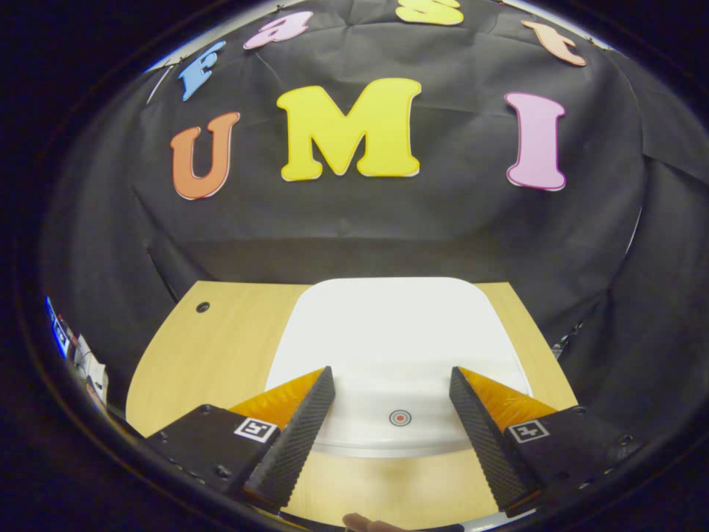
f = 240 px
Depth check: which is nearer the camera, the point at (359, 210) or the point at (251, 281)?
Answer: The point at (359, 210), by the look of it.
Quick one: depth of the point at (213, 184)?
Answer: The point at (213, 184) sits about 580 millimetres away.
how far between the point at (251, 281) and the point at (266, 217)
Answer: It comes to 279 millimetres.
